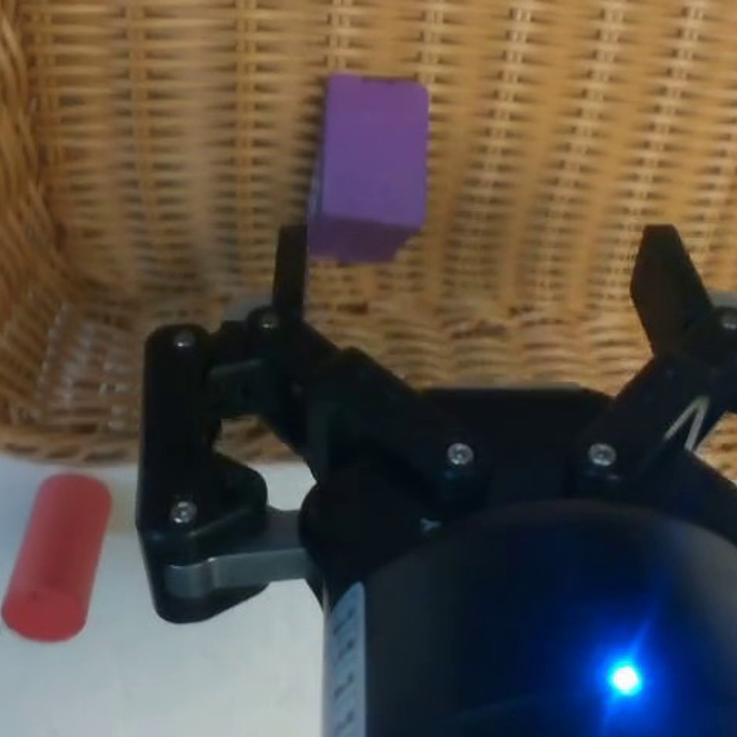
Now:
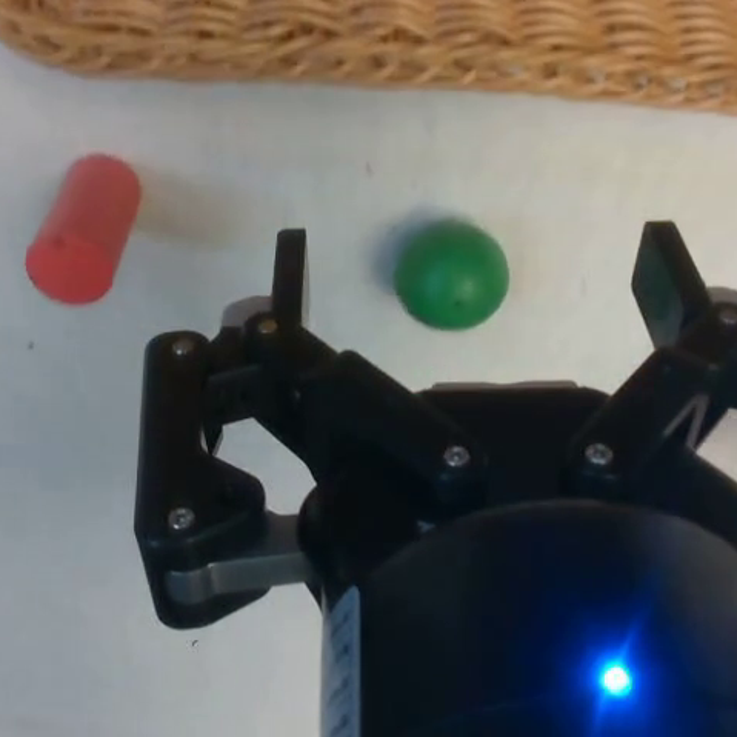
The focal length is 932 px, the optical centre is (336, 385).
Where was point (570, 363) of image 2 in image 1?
hidden
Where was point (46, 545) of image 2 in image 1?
out of view
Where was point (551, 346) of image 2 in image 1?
hidden
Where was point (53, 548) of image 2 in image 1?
out of view
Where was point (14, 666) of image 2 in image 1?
out of view
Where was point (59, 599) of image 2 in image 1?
out of view
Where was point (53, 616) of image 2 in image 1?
out of view
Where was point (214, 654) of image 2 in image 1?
out of view
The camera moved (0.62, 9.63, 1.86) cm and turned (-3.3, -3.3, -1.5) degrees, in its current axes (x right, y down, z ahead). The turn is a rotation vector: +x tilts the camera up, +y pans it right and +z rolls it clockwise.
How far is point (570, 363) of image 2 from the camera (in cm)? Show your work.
Match in image 1: hidden, so can't triangulate
Depth ≈ 41.6 cm
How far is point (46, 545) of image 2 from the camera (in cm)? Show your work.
Match in image 1: out of view, so can't triangulate
Depth ≈ 49.0 cm
